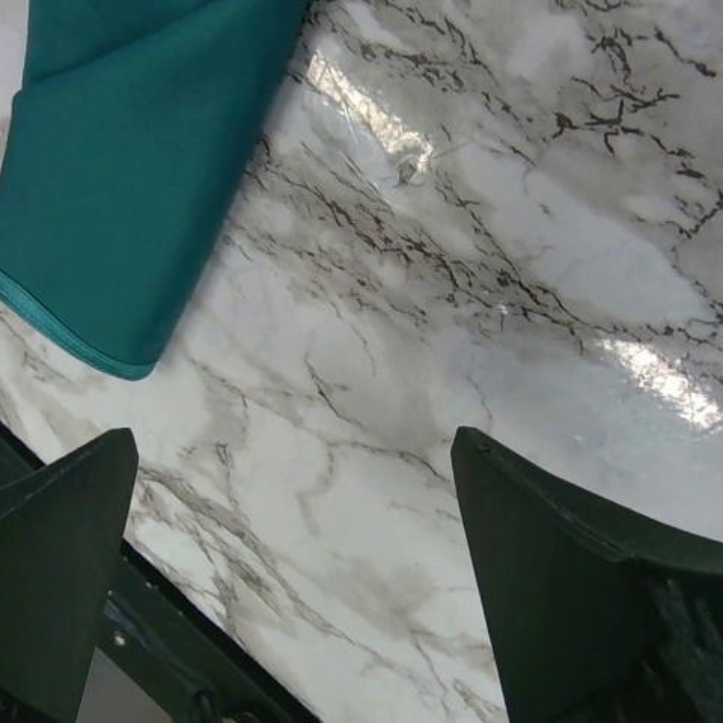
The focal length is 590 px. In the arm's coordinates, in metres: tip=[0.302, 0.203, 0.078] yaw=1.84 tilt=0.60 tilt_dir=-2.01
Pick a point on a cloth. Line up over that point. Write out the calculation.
Cloth: at (142, 101)
Going straight down, the gripper lands at: (384, 341)
Error right in the picture ~ -0.072 m
Error up in the picture ~ 0.075 m
Picture right, in the arm's axes = (cos(yaw), sin(yaw)) = (cos(1.84), sin(1.84)) = (-0.266, 0.964)
Picture up, in the arm's axes = (-sin(yaw), cos(yaw)) = (-0.964, -0.266)
Move = error right * picture right + error up * picture up = -0.072 * (-0.266, 0.964) + 0.075 * (-0.964, -0.266) = (-0.053, -0.089) m
New position = tip + move = (0.302, 0.203) + (-0.053, -0.089) = (0.249, 0.114) m
Distance to move = sqrt((-0.053)**2 + (-0.089)**2) = 0.104 m
Lined up already (within 0.02 m)? 0.104 >= 0.02, so no
